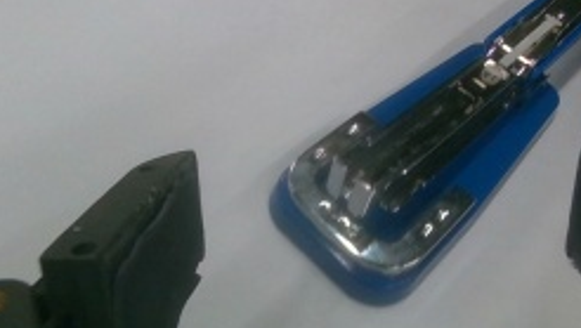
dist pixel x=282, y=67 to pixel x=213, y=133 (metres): 0.05
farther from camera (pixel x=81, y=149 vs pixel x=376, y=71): pixel x=376, y=71
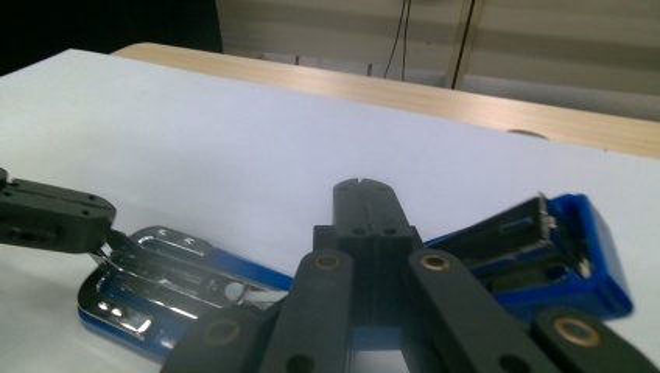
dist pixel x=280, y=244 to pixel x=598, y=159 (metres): 0.24
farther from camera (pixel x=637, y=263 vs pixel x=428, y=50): pixel x=428, y=50
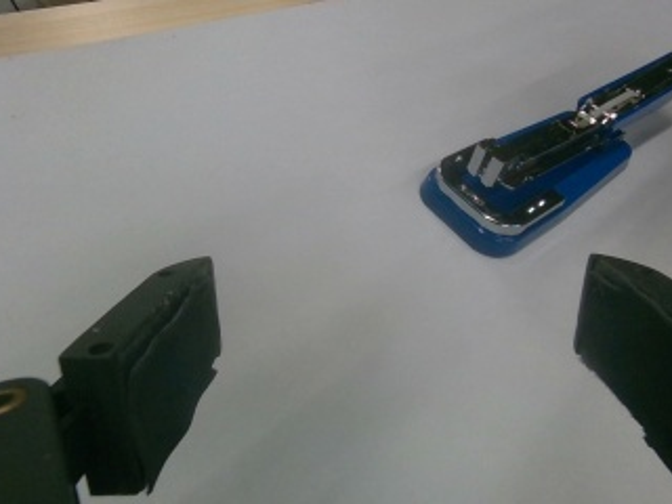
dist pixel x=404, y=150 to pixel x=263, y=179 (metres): 0.08
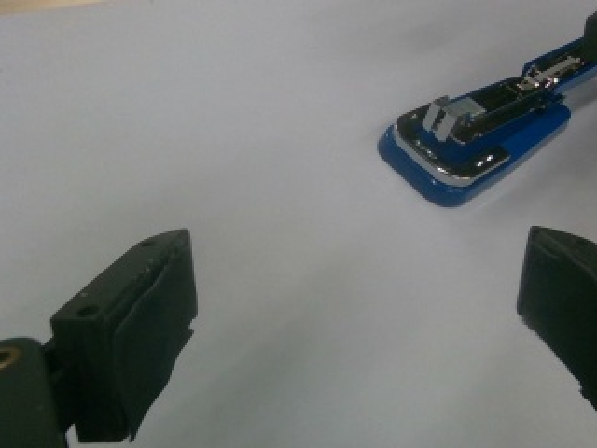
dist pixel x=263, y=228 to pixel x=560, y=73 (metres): 0.20
